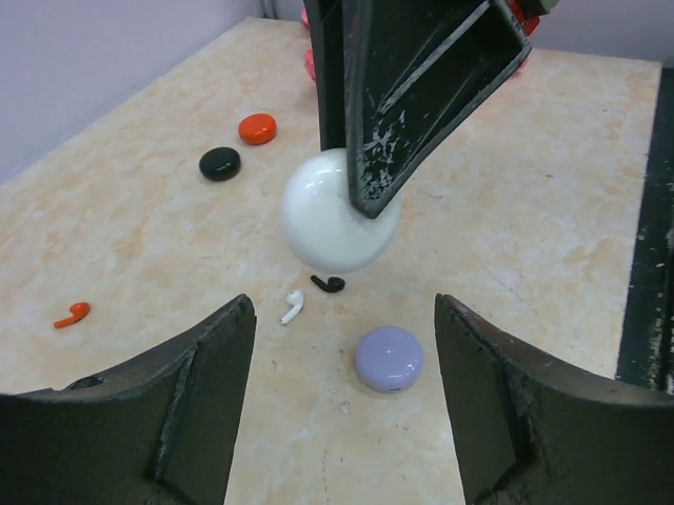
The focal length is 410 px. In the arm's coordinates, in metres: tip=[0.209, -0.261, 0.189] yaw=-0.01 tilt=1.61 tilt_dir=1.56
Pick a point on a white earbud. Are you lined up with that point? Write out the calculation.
White earbud: at (296, 306)
Going straight down, the gripper lands at: (381, 454)
Offset right in the picture ~ -0.066 m
Offset up in the picture ~ 0.117 m
Picture right, in the arm's axes = (cos(yaw), sin(yaw)) = (cos(-0.01), sin(-0.01)) = (1.000, -0.010)
Picture up, in the arm's axes = (-sin(yaw), cos(yaw)) = (0.010, 1.000)
Move = offset right * picture right + offset up * picture up = -0.066 * (1.000, -0.010) + 0.117 * (0.010, 1.000) = (-0.065, 0.118) m
New position = tip + move = (0.209, -0.261) + (-0.065, 0.118) = (0.144, -0.143) m
Distance to move = sqrt((-0.065)**2 + 0.118**2) = 0.135 m
Lined up (within 0.02 m)? 0.135 >= 0.02, so no
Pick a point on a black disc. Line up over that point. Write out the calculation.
Black disc: at (219, 162)
Going straight down, the gripper lands at: (381, 454)
Offset right in the picture ~ -0.169 m
Offset up in the picture ~ 0.310 m
Picture right, in the arm's axes = (cos(yaw), sin(yaw)) = (cos(-0.01), sin(-0.01)) = (1.000, -0.010)
Picture up, in the arm's axes = (-sin(yaw), cos(yaw)) = (0.010, 1.000)
Move = offset right * picture right + offset up * picture up = -0.169 * (1.000, -0.010) + 0.310 * (0.010, 1.000) = (-0.166, 0.312) m
New position = tip + move = (0.209, -0.261) + (-0.166, 0.312) = (0.043, 0.051) m
Distance to move = sqrt((-0.166)**2 + 0.312**2) = 0.353 m
Lined up to begin with (within 0.02 m)? 0.353 >= 0.02, so no
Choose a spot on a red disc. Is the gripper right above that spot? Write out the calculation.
Red disc: at (257, 128)
Going straight down, the gripper lands at: (381, 454)
Offset right in the picture ~ -0.133 m
Offset up in the picture ~ 0.373 m
Picture right, in the arm's axes = (cos(yaw), sin(yaw)) = (cos(-0.01), sin(-0.01)) = (1.000, -0.010)
Picture up, in the arm's axes = (-sin(yaw), cos(yaw)) = (0.010, 1.000)
Move = offset right * picture right + offset up * picture up = -0.133 * (1.000, -0.010) + 0.373 * (0.010, 1.000) = (-0.129, 0.374) m
New position = tip + move = (0.209, -0.261) + (-0.129, 0.374) = (0.080, 0.113) m
Distance to move = sqrt((-0.129)**2 + 0.374**2) = 0.396 m
Lined up (within 0.02 m)? 0.396 >= 0.02, so no
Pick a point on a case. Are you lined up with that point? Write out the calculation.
Case: at (339, 216)
Going straight down, the gripper lands at: (381, 454)
Offset right in the picture ~ 0.001 m
Offset up in the picture ~ 0.024 m
Picture right, in the arm's axes = (cos(yaw), sin(yaw)) = (cos(-0.01), sin(-0.01)) = (1.000, -0.010)
Picture up, in the arm's axes = (-sin(yaw), cos(yaw)) = (0.010, 1.000)
Move = offset right * picture right + offset up * picture up = 0.001 * (1.000, -0.010) + 0.024 * (0.010, 1.000) = (0.001, 0.024) m
New position = tip + move = (0.209, -0.261) + (0.001, 0.024) = (0.210, -0.237) m
Distance to move = sqrt(0.001**2 + 0.024**2) = 0.024 m
Lined up (within 0.02 m)? 0.024 >= 0.02, so no
